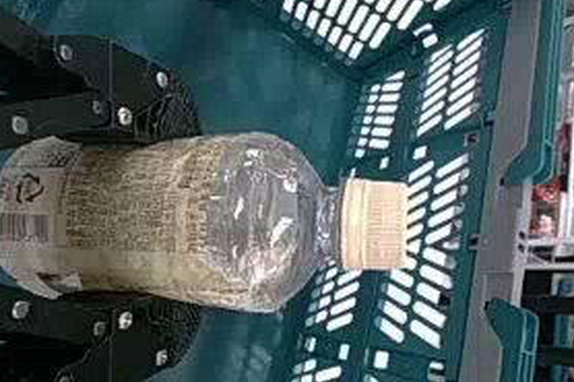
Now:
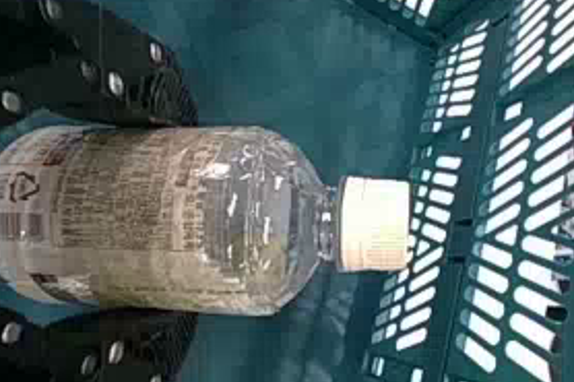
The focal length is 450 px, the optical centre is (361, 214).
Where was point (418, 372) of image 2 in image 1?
[345, 346]
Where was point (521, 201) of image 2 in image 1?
[423, 222]
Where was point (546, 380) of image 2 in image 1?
[436, 345]
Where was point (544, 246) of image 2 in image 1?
[438, 255]
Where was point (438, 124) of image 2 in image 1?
[361, 152]
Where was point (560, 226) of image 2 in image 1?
[449, 241]
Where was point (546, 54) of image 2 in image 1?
[444, 114]
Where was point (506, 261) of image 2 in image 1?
[412, 265]
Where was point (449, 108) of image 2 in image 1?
[370, 140]
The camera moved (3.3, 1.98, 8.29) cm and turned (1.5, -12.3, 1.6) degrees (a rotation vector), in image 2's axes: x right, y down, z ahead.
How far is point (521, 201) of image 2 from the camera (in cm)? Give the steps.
In image 1: (423, 222)
Lens distortion: small
Corrected for the turn = (423, 222) rotated by (-1.5, 12.3, -1.6) degrees = (527, 231)
Shift in y = 231 - 201 = 30 px
Pixels from centre = 231 - 214 = 17 px
Depth = (focal length × move down - pixels from centre × move ahead) / shift = (450 × 1.98 - 17 × 8.29) / 30 = (891 - 140.93) / 30 = 750.07 / 30 = 25.0 cm
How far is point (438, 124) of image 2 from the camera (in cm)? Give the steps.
In image 1: (361, 152)
Lens distortion: small
Corrected for the turn = (361, 152) rotated by (-1.5, 12.3, -1.6) degrees = (457, 161)
Shift in y = 161 - 124 = 37 px
Pixels from centre = 161 - 214 = -53 px
Depth = (focal length × move down - pixels from centre × move ahead) / shift = (450 × 1.98 - (-53) × 8.29) / 37 = (891 - (-439.37)) / 37 = 1330.37 / 37 = 36.0 cm
